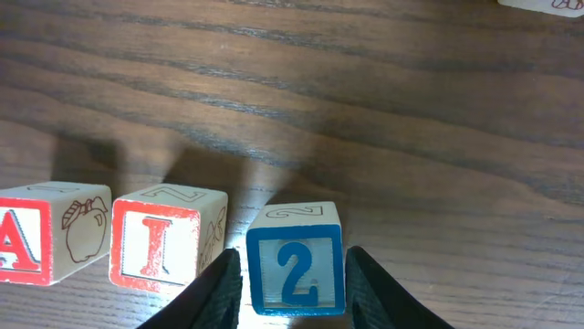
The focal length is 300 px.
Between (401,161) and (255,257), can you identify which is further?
(401,161)

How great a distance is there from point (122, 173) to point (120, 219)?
1.48 inches

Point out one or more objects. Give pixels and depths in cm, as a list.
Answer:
- cube (41, 235): 9.7 cm

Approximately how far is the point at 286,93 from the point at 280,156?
25 mm

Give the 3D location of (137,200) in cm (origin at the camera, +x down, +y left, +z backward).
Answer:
(1.2, 4.9, -9.4)

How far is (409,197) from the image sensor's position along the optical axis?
4.54 inches

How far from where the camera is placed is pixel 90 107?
123 millimetres

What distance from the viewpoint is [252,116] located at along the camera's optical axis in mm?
118

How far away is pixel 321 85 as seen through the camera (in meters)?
0.114

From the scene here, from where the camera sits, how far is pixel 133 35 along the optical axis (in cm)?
11.9

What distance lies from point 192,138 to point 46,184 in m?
0.063

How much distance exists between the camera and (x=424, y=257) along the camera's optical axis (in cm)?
11.7

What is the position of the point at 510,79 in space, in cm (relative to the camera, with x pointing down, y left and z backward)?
(-3.1, -8.1, -10.8)

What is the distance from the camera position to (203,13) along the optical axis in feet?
0.380

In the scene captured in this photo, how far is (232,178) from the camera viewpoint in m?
0.121

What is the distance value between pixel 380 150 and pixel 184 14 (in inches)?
3.69

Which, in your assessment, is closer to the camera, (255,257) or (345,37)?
(255,257)
